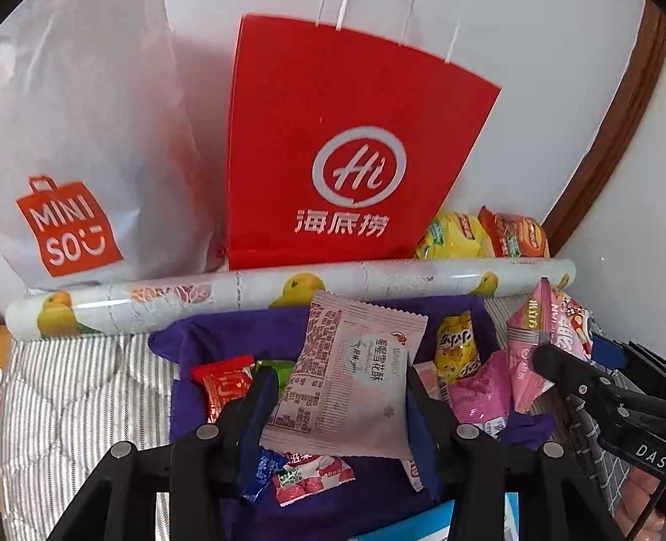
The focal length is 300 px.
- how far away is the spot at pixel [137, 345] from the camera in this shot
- 9.9 in.
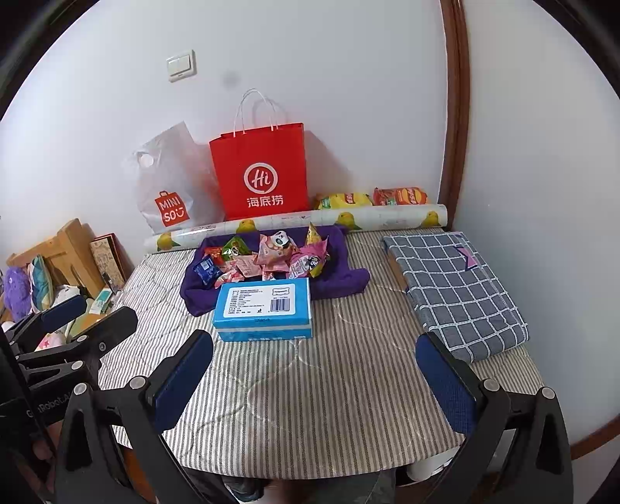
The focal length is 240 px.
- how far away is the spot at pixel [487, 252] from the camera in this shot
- 22.7 in.
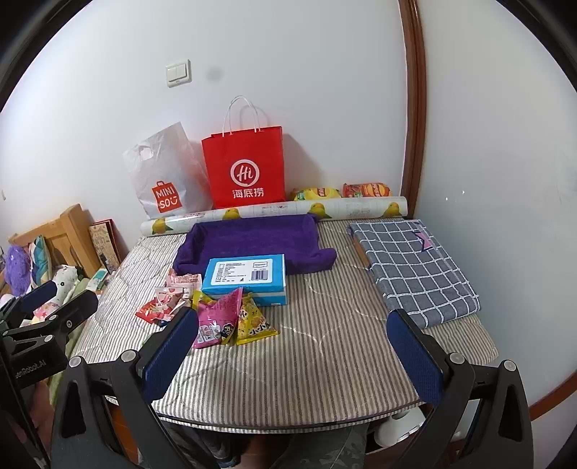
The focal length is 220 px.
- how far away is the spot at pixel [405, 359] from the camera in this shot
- 3.3 in.
